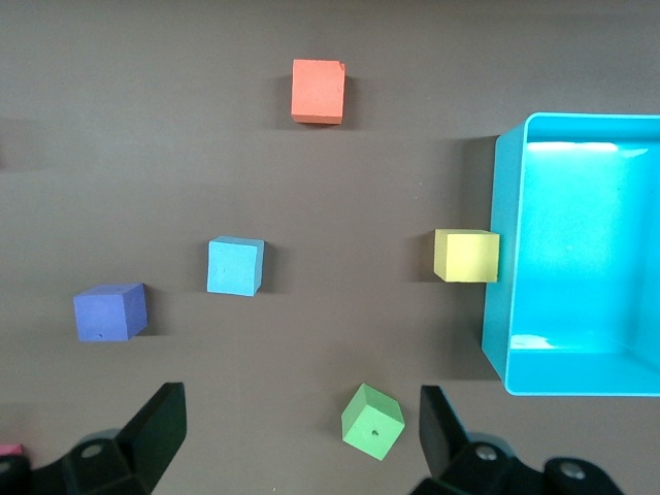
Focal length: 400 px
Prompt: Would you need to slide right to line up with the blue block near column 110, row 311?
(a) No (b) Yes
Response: (a)

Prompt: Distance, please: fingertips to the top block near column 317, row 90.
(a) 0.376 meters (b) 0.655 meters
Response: (a)

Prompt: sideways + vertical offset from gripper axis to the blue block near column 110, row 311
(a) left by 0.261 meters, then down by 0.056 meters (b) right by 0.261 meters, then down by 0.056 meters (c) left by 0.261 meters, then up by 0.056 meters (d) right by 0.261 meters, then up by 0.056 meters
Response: (a)

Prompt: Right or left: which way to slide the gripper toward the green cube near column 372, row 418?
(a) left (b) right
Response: (b)

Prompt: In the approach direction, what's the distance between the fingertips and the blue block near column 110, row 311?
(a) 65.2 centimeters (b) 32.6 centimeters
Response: (b)

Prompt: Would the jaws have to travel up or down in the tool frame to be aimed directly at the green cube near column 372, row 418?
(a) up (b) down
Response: (b)

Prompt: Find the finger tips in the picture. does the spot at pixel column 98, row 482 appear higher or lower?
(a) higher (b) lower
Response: (b)

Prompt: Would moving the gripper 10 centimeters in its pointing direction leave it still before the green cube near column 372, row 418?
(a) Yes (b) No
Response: (a)

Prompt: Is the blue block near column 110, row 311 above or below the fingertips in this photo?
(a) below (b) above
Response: (b)

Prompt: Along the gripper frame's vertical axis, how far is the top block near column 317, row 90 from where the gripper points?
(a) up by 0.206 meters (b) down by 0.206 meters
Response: (a)

